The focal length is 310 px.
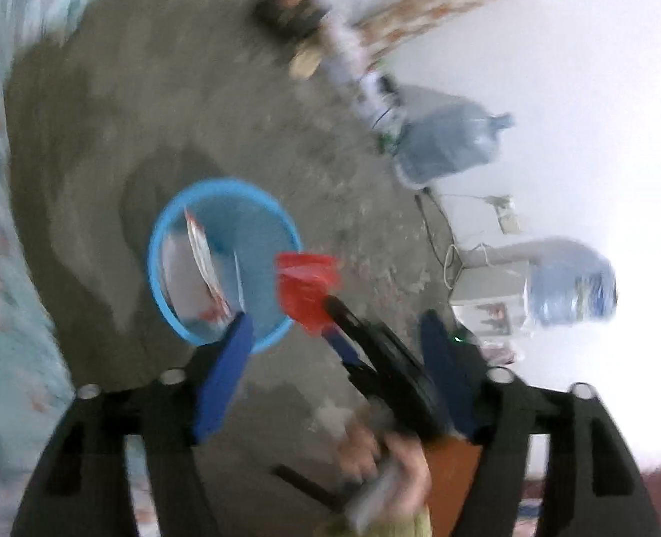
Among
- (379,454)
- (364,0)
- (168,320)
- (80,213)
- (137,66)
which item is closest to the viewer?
(379,454)

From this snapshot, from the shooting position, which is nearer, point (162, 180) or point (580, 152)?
point (162, 180)

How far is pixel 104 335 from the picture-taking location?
17.65 inches

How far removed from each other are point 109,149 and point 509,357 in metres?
1.865

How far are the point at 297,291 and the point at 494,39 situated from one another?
117.0 cm

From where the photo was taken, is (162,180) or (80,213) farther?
(162,180)

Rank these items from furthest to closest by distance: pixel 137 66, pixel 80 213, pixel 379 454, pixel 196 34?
pixel 196 34 > pixel 137 66 > pixel 80 213 > pixel 379 454

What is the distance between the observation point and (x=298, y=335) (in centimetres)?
75.3

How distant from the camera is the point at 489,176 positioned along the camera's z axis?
113.4cm

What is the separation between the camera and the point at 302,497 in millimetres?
687

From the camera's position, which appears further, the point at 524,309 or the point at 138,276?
the point at 524,309

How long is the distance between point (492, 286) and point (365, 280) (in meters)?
0.662

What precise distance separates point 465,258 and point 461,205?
285 mm

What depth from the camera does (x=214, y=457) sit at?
0.560m

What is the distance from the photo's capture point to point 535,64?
75.0cm

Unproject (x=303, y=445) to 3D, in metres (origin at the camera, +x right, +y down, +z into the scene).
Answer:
(-0.073, 0.476, 0.721)

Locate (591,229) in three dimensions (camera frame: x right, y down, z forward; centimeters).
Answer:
(110.6, -13.4, 94.2)

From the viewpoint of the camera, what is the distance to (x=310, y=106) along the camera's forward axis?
85.1 cm

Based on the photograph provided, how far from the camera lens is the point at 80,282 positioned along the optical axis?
42.4 centimetres

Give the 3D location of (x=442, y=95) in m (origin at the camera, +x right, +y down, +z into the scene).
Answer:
(0.459, -0.699, 1.052)

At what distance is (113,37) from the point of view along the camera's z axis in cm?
42.8

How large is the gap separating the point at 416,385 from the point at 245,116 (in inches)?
28.51

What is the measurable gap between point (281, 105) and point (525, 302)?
1157 mm
